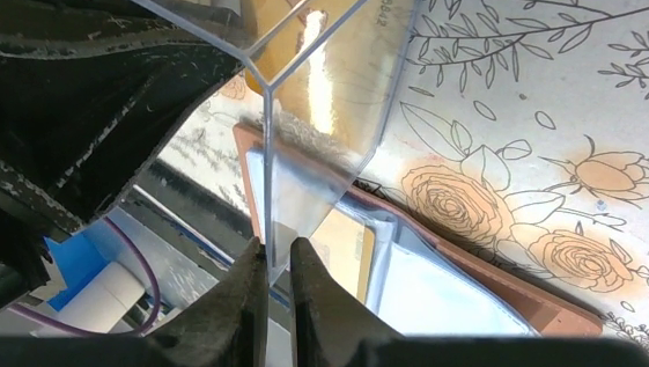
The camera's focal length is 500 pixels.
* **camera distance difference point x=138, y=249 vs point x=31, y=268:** 0.46 meters
